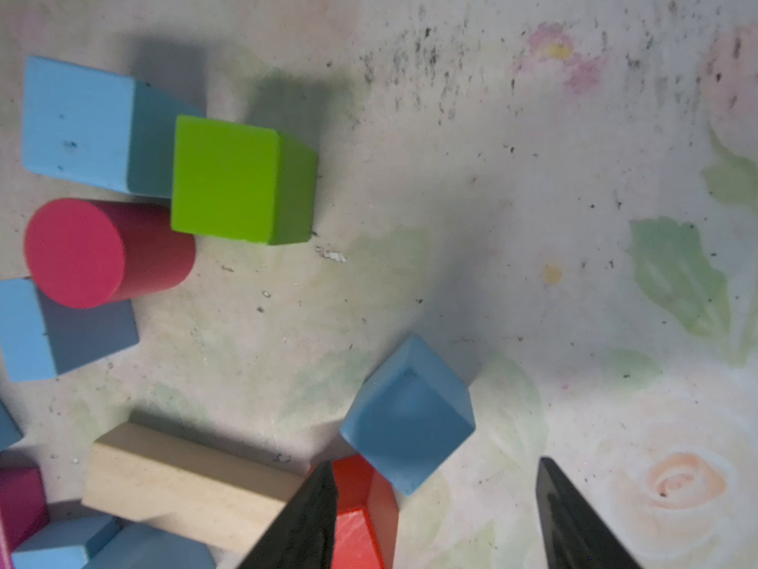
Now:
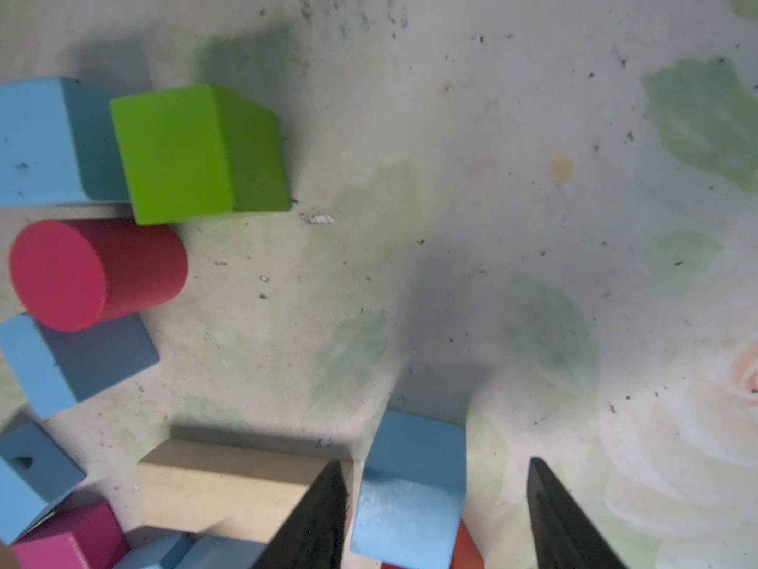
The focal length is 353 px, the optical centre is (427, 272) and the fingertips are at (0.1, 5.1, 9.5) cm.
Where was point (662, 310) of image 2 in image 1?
[605, 411]
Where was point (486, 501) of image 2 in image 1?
[420, 544]
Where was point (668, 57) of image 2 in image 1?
[653, 212]
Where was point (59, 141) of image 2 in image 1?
[116, 134]
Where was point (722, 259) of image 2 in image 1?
[660, 382]
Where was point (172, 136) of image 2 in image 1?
[228, 165]
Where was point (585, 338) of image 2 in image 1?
[539, 419]
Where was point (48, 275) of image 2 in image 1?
[65, 249]
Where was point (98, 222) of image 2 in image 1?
[125, 207]
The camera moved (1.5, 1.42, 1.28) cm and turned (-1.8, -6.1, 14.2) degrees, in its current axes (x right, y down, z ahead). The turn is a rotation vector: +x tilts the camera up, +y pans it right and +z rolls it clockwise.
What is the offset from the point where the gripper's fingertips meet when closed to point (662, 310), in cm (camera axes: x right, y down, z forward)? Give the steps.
Same point in image 1: (605, 411)
Lens distortion: small, but non-square pixels can throw off triangulation
Estimated depth: about 11.6 cm
Right of the camera = (x - centre x) * depth / focal length = (662 - 427) * 11.6 / 353 = 7.7 cm
Down from the camera = (y - centre y) * depth / focal length = (310 - 272) * 11.6 / 353 = 1.2 cm
Offset = (right, down, depth) - fingertips = (7.7, 1.2, 11.6) - (0.1, 5.1, 9.5) = (7.6, -3.9, 2.1) cm
Would closing now pinch that exact spot? no
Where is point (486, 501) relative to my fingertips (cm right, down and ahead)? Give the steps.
Same point in image 1: (420, 544)
Lens distortion: small, but non-square pixels can throw off triangulation
Estimated depth: about 13.3 cm
Right of the camera: about 2.2 cm
Down from the camera: about 8.0 cm
Offset = (right, down, depth) - fingertips = (2.2, 8.0, 13.3) - (0.1, 5.1, 9.5) = (2.1, 2.9, 3.8) cm
Would closing now pinch that exact spot? no
